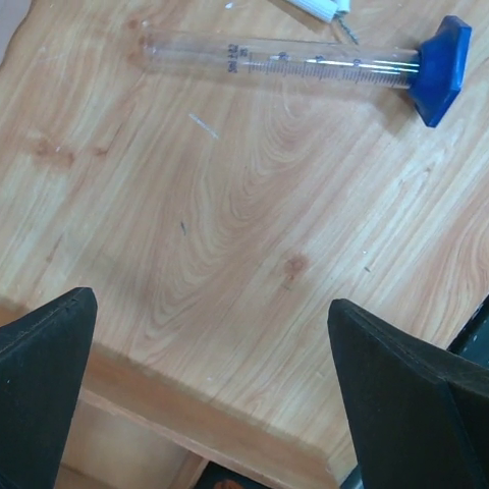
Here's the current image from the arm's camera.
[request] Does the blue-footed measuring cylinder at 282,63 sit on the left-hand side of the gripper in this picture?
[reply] No.
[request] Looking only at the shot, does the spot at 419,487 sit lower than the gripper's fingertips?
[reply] Yes.
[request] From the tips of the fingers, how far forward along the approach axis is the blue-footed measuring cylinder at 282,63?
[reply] 169 millimetres.
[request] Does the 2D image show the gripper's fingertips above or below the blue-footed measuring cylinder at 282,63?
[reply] Below.
